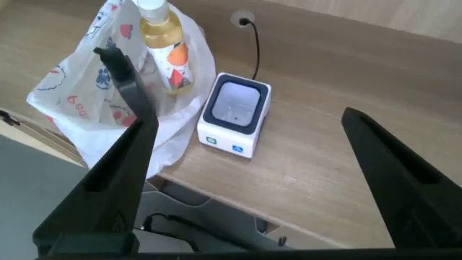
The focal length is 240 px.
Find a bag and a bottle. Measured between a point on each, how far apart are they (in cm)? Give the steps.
Bag: at (74, 96), depth ≈ 39.1 cm
Bottle: at (161, 29), depth ≈ 33.8 cm
Difference across the image ≈ 18.2 cm
Depth difference = 39.1 - 33.8 = 5.3 cm
Straight-line distance = sqrt(difference across the image^2 + depth difference^2) = sqrt(18.2^2 + 5.3^2) = 19.0 cm
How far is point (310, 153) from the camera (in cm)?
39.3
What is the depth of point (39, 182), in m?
1.150
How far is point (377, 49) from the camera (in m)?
0.505
